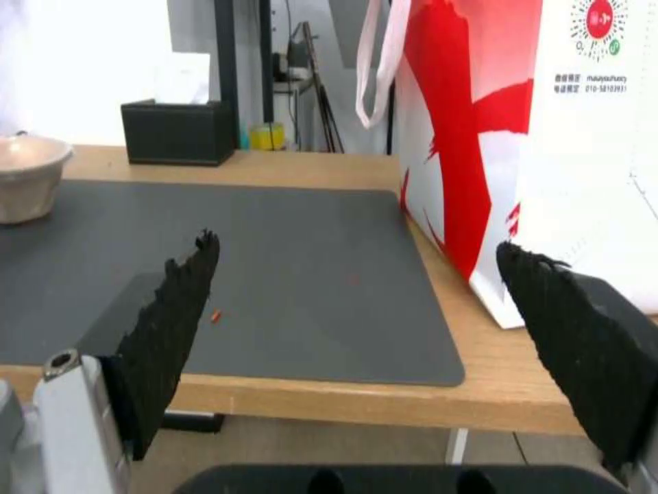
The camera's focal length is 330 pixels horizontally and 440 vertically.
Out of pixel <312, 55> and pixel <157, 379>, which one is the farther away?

Pixel <312, 55> is the more distant one.

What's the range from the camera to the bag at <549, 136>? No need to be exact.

Looks like 26cm.

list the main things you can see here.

there's a wooden table, a grey mat, a bowl, a black tissue box, a white and red bag and the gripper's two fingers.

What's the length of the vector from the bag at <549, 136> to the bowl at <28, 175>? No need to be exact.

Somewhere around 59cm.

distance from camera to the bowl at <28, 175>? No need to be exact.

43cm.

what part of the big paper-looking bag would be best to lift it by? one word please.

handle

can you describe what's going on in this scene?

a gripper with two dark, ragged-edged fingers is held over a light wooden table with a dark grey mat on it. around the mat are a pale bowl, a black tissue box and a big white and red bag. the mat is mostly empty apart from a small reddish bit.

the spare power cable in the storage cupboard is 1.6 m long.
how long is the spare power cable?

the spare power cable is 1.6 m long.

